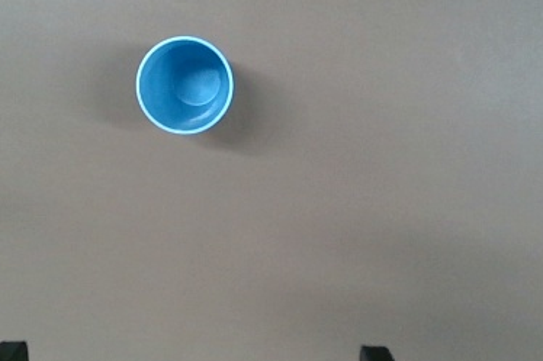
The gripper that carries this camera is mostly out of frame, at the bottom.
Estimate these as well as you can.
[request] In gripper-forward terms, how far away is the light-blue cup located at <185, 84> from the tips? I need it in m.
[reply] 0.407 m along the approach axis.
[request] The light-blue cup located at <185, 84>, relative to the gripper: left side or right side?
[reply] Left, as far as I can tell.
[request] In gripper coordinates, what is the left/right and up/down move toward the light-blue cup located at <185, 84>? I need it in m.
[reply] It's 0.036 m left and 0.081 m up.
